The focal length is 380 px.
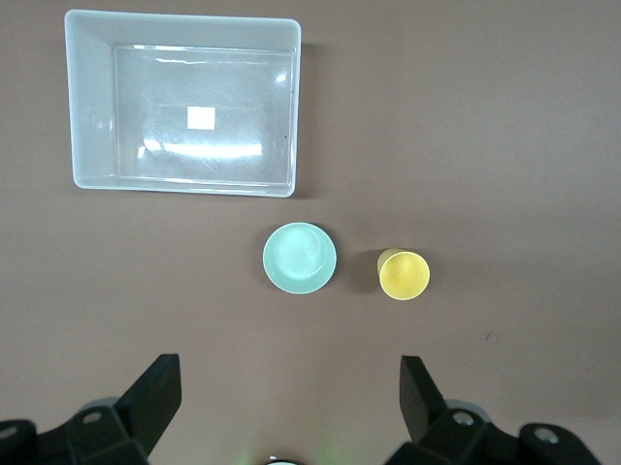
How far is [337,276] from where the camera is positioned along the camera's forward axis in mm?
664

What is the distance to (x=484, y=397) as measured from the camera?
70.1 cm

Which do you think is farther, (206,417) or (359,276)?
(206,417)

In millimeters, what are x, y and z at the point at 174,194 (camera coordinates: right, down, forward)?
(-237, -72, 639)

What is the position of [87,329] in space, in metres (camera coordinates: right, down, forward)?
(-0.411, 0.170, 0.678)

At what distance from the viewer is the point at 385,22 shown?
1.954ft

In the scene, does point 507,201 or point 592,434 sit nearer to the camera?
point 507,201

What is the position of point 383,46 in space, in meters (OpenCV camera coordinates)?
(0.113, -0.307, 0.601)

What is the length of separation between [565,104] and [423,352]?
487mm

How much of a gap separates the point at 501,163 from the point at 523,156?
3.9cm

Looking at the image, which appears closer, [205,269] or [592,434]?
[205,269]

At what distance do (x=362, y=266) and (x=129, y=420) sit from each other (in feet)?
1.853

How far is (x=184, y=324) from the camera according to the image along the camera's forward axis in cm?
67.7

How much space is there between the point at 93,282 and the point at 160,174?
0.230 metres

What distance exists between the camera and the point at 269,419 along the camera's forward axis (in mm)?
708

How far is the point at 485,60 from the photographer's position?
60.5cm

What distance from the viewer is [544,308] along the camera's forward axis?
0.672 metres

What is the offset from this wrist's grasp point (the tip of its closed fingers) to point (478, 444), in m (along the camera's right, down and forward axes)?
(0.052, -0.009, -0.069)

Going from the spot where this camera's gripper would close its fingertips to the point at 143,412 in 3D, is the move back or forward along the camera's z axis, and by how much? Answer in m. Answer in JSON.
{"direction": "back", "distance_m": 0.044}

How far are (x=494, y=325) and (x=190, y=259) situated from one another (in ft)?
1.827

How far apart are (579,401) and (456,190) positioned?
47.2cm

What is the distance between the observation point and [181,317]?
0.675 m

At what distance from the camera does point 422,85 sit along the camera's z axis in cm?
61.1

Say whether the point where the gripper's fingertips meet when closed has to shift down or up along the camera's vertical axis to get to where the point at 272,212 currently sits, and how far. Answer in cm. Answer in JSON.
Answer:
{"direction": "up", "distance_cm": 10.3}

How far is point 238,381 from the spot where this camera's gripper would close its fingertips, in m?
0.584
